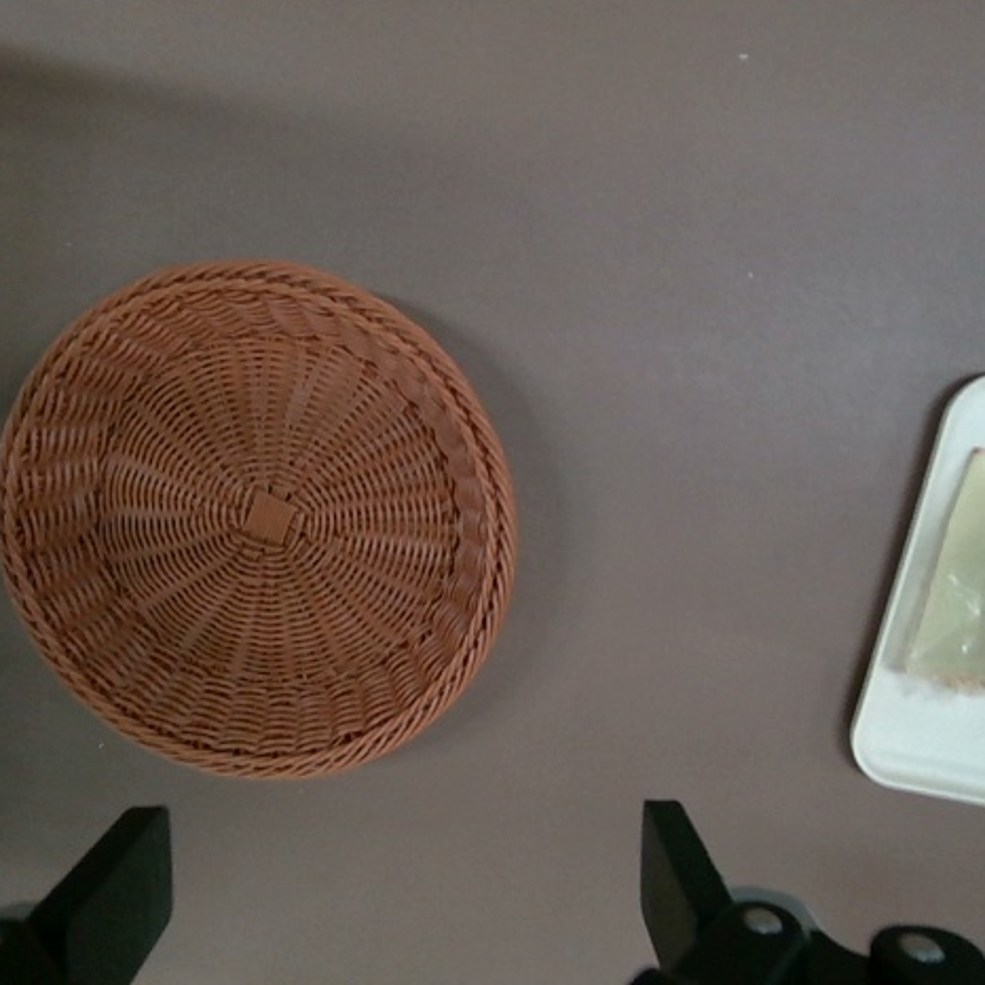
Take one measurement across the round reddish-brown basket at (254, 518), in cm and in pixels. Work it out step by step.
Actual size ≈ 29.1 cm
Opposite edges: (254, 263), (254, 776)
Size in pixels = 776 − 263 = 513 px
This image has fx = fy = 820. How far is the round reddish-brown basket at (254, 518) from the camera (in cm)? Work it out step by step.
Distance = focal length × actual size / size in pixels = 820 × 29.1 / 513 = 46.5 cm
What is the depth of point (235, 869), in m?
0.546
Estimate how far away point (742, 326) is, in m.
0.483
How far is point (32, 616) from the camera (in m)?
0.463
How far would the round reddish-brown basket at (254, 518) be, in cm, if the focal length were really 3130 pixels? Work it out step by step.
Distance = focal length × actual size / size in pixels = 3130 × 29.1 / 513 = 177.5 cm
